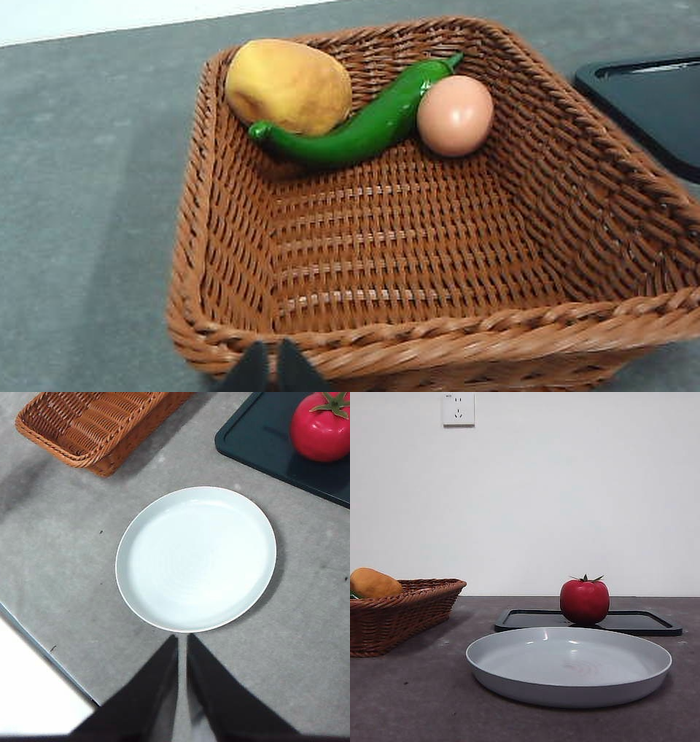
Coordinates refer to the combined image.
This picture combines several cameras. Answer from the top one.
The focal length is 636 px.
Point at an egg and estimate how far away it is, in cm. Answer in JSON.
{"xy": [454, 115], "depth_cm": 35.6}
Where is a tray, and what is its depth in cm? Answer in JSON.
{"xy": [655, 108], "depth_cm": 41.7}
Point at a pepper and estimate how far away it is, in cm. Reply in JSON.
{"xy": [367, 125], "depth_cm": 37.7}
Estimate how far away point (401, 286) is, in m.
0.296
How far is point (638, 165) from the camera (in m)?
0.256
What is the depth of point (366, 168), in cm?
38.2
